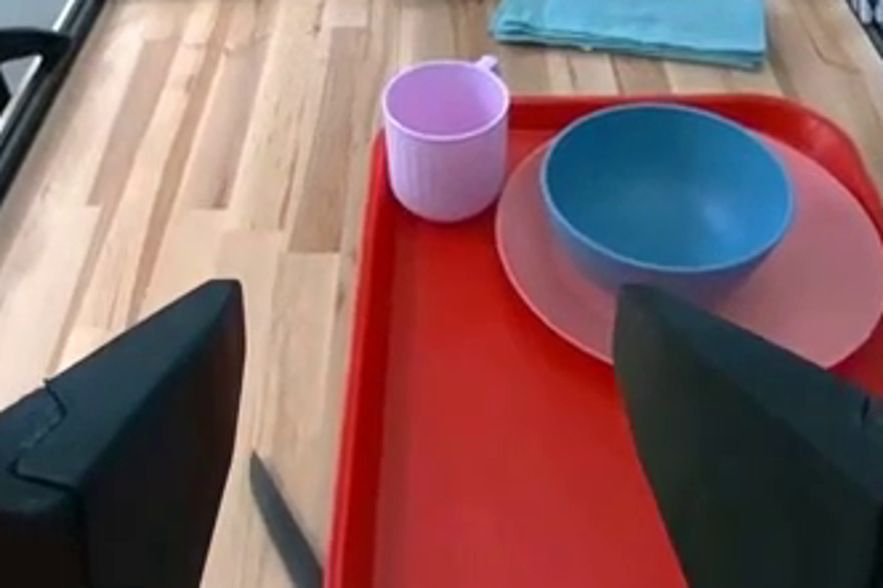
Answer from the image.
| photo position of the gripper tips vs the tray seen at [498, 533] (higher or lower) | Higher |
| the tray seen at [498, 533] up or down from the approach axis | Down |
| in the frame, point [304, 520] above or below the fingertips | Below |
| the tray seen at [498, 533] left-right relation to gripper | Right |
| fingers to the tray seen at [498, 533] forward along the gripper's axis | 27.7 centimetres |
